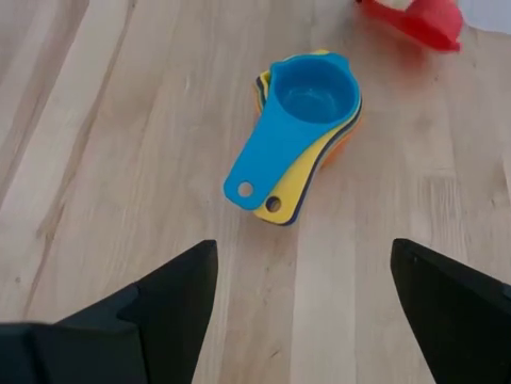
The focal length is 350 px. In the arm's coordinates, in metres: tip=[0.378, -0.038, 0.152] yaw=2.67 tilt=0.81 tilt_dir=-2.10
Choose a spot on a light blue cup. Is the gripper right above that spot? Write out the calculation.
Light blue cup: pixel (314, 92)
Where the gripper would land: (271, 313)
Error right in the image ≈ 0.030 m
Error up in the image ≈ 0.155 m
Image right, in the arm's axes = (cos(yaw), sin(yaw)) = (cos(2.67), sin(2.67)) = (-0.891, 0.454)
Image up, in the arm's axes = (-sin(yaw), cos(yaw)) = (-0.454, -0.891)
Move = error right · image right + error up · image up = 0.030 · (-0.891, 0.454) + 0.155 · (-0.454, -0.891) = (-0.097, -0.124) m
Goal = tip + move = (0.378, -0.038) + (-0.097, -0.124) = (0.281, -0.162) m
Length of the move = √((-0.097)² + (-0.124)²) = 0.157 m
Lined up (within 0.02 m)? 0.157 ≥ 0.02, so no
